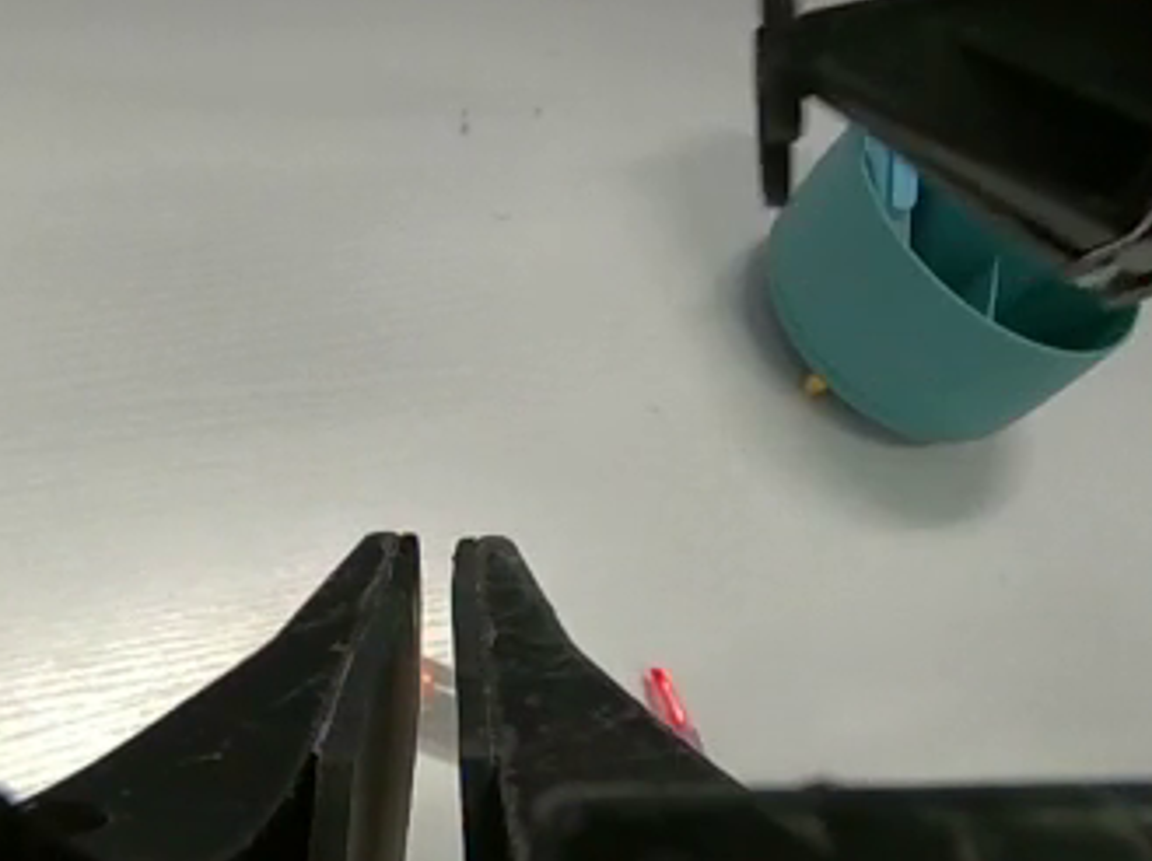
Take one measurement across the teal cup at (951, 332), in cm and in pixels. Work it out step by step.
Real size ≈ 13.6 cm
Opposite edges: (778, 220), (1051, 396)
Size in pixels = √((1051 - 778)² + (396 - 220)²) = 325 px
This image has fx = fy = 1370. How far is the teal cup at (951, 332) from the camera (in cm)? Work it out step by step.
Distance = focal length × real size / size in pixels = 1370 × 13.6 / 325 = 57.3 cm
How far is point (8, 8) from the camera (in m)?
0.54
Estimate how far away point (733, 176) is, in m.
0.67
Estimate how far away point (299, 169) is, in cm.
55.5
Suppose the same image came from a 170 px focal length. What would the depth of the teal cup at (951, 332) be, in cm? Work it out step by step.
Distance = focal length × real size / size in pixels = 170 × 13.6 / 325 = 7.1 cm
